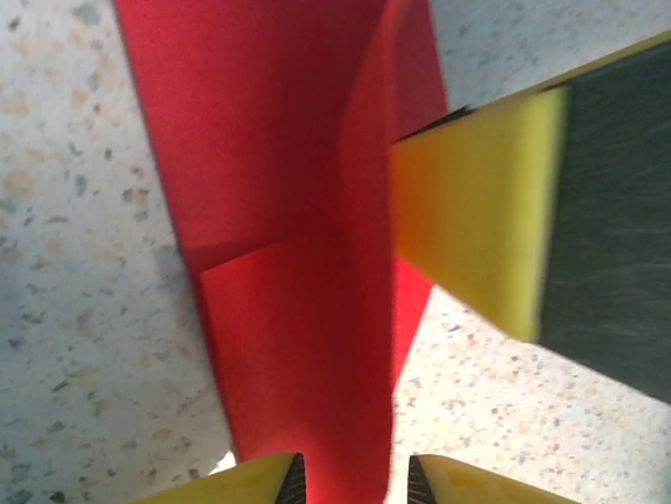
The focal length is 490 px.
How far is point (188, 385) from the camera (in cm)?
9.7
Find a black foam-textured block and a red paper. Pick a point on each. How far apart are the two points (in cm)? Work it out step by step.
Black foam-textured block: pixel (645, 305), depth ≈ 6.6 cm
Red paper: pixel (273, 109), depth ≈ 10.8 cm
Offset across the image ≈ 7.2 cm
Depth offset = 10.8 - 6.6 = 4.2 cm
Straight-line distance = sqrt(offset across the image^2 + depth offset^2) = sqrt(7.2^2 + 4.2^2) = 8.3 cm
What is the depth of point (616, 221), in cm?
6.3
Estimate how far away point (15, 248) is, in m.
0.08
